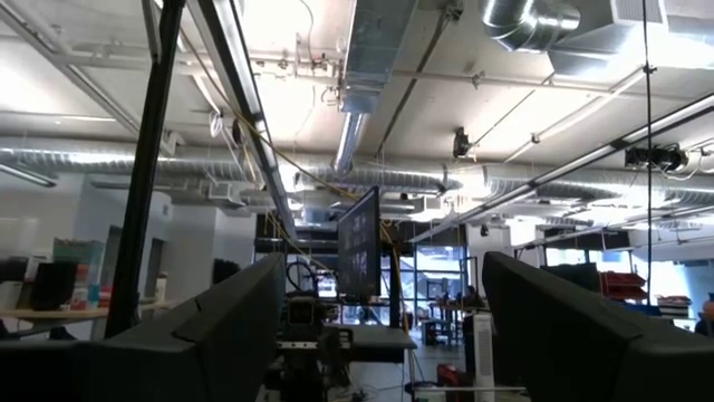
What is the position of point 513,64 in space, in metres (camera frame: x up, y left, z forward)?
(1.094, -1.271, 2.843)

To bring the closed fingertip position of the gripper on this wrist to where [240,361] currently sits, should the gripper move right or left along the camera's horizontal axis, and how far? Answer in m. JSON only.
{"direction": "left", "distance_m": 0.034}

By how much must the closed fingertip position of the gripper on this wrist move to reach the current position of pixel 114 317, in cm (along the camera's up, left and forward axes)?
(-19.0, 44.4, 53.8)

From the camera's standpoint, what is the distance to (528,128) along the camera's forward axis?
376.4 cm

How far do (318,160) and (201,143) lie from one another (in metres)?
1.342

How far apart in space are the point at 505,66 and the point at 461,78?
35.1 cm

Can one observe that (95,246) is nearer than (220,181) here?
Yes

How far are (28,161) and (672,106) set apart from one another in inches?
255.59

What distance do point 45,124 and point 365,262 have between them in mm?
4175

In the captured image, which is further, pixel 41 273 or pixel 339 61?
pixel 339 61

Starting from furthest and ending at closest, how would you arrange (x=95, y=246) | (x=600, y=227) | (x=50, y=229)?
(x=600, y=227) > (x=50, y=229) > (x=95, y=246)

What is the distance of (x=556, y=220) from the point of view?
16.758ft

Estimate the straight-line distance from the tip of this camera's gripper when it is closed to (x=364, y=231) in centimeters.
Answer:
116.7

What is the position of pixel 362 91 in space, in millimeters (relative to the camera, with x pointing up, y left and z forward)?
(812, -62, 2633)

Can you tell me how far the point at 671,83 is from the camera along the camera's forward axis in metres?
2.943

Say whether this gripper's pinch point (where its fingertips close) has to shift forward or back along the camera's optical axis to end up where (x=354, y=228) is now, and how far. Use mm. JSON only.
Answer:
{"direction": "forward", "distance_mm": 1301}

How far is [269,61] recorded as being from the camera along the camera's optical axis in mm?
2738

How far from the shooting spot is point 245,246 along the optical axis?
5.072 m

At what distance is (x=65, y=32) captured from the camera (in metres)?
2.485

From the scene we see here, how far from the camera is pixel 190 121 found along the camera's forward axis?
3665 millimetres

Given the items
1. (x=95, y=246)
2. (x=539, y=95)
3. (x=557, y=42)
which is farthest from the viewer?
(x=539, y=95)

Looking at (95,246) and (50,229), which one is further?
(50,229)

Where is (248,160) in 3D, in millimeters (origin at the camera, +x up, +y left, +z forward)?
(469, 1175, 4024)

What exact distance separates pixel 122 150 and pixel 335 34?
2.801 metres

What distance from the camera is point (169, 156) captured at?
3947 mm

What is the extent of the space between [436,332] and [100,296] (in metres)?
3.860

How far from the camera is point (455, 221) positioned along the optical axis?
16.879 ft
